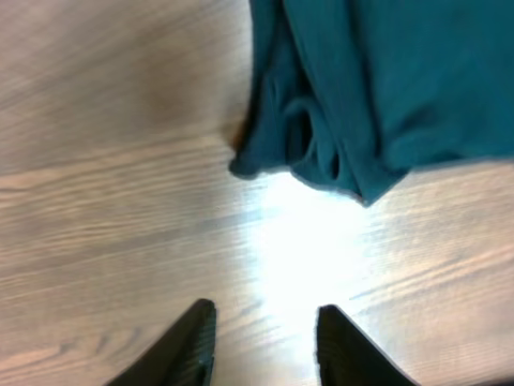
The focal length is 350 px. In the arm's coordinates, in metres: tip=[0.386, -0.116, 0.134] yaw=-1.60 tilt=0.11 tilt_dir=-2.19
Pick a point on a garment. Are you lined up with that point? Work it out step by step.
Garment: pixel (404, 85)
Where the gripper would land: (246, 129)
Offset right in the image: about 0.100 m
Offset up in the image: about 0.028 m
Image right, in the arm's axes = (cos(yaw), sin(yaw)) = (cos(-1.60), sin(-1.60)) = (-0.029, -1.000)
Image up, in the arm's axes = (-sin(yaw), cos(yaw)) = (1.000, -0.029)
Move = offset right * image right + offset up * image up = 0.100 * (-0.029, -1.000) + 0.028 * (1.000, -0.029) = (0.025, -0.101) m
Target = tip + move = (0.386, -0.116) + (0.025, -0.101) = (0.411, -0.217) m
Distance to move = sqrt(0.025^2 + (-0.101)^2) = 0.104 m
Lined up (within 0.02 m)? 0.104 >= 0.02, so no
